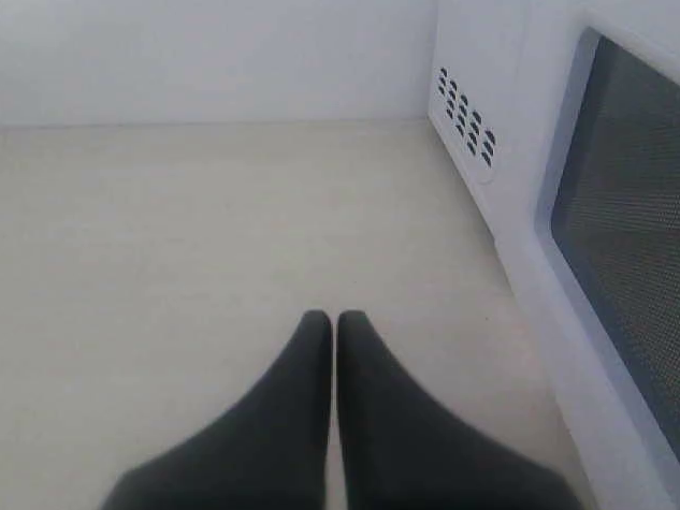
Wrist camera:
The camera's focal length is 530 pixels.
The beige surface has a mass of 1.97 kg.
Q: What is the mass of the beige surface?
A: 1.97 kg
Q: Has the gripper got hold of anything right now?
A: No, its dark fingers are together and nothing is visibly held between them.
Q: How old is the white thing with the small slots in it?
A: Can't tell from the photo.
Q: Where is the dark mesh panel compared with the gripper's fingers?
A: The dark mesh panel is to the right of the gripper's fingers.
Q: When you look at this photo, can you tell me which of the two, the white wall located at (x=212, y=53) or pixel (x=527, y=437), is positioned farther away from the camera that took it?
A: white wall located at (x=212, y=53)
